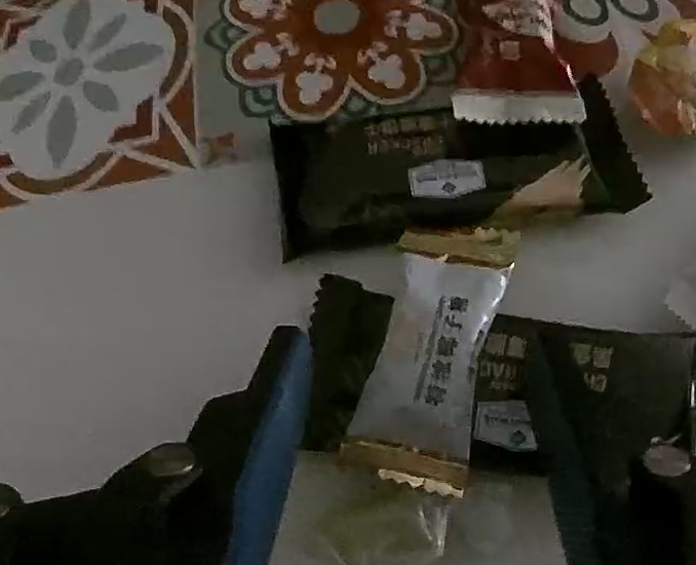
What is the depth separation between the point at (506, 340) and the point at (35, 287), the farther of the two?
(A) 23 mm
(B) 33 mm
(A)

